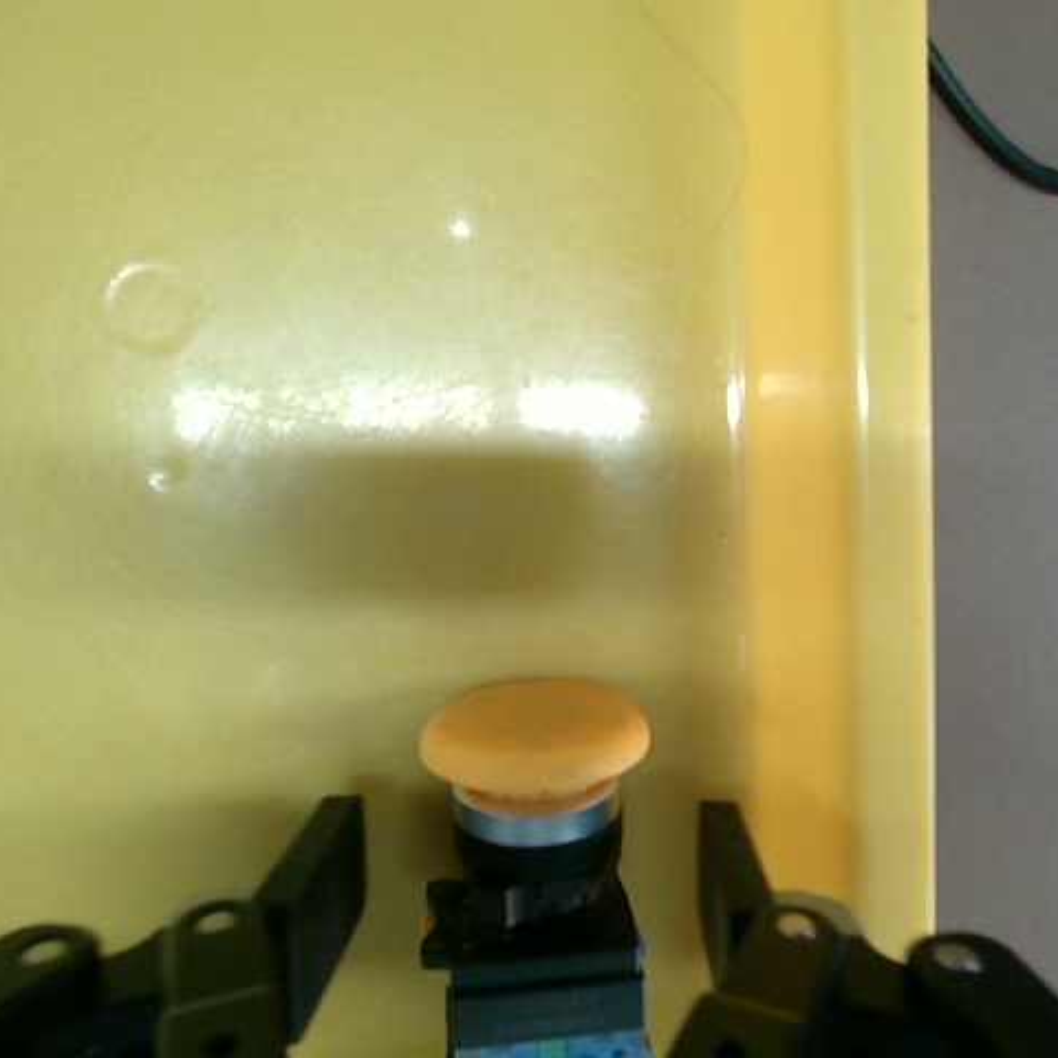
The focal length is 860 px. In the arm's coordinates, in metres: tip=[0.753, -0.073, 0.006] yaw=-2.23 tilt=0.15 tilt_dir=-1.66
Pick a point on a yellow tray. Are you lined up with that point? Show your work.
Yellow tray: pixel (362, 362)
Spot straight below the gripper: (535, 842)
Gap right in the image: about -0.030 m
Gap up in the image: about 0.092 m
Image right, in the arm's axes = (cos(yaw), sin(yaw)) = (cos(-2.23), sin(-2.23)) = (-0.612, -0.790)
Image up, in the arm's axes = (-sin(yaw), cos(yaw)) = (0.790, -0.612)
Move = gap right * image right + gap up * image up = -0.030 * (-0.612, -0.790) + 0.092 * (0.790, -0.612) = (0.091, -0.033) m
Target = tip + move = (0.753, -0.073) + (0.091, -0.033) = (0.844, -0.106) m
Length of the move = sqrt(0.091^2 + (-0.033)^2) = 0.097 m
Lined up (within 0.02 m)? 0.097 >= 0.02, so no
